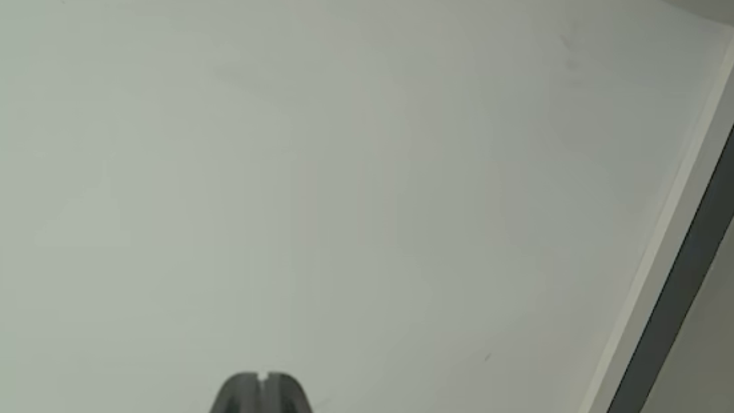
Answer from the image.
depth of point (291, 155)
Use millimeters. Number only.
575

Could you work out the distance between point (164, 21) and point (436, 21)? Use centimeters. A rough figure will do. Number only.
21

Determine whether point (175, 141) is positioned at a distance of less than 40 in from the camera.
yep

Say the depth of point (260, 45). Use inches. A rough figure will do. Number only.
21

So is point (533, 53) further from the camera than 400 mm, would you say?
yep

